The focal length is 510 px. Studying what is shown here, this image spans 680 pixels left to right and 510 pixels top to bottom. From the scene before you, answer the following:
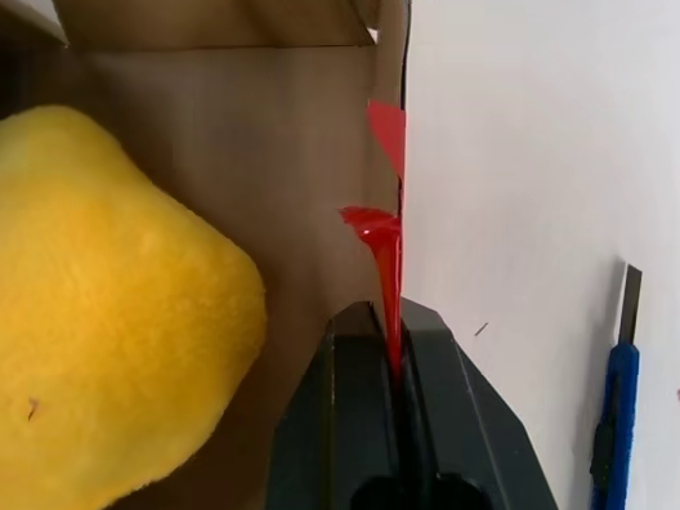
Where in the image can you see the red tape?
(381, 240)

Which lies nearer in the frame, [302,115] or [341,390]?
[341,390]

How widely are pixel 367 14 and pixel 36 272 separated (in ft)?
0.328

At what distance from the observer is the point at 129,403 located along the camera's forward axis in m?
0.091

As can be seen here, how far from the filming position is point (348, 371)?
67 mm

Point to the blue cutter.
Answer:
[613, 459]

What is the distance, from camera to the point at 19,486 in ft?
0.279

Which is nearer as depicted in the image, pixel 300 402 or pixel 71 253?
pixel 300 402

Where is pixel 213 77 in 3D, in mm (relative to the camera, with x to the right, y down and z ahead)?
(-37, -51, 147)

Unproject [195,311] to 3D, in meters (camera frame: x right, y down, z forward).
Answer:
(-0.029, 0.011, 0.101)

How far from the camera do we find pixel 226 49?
0.148 meters

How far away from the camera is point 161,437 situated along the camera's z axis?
3.75 inches

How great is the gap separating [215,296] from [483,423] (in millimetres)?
61

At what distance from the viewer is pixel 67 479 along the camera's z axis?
0.286 feet

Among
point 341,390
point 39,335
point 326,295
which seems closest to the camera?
point 341,390

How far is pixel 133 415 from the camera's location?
0.092m

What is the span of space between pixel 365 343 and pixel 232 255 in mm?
47

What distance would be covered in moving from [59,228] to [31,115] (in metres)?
0.035

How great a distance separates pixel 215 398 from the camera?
102 mm
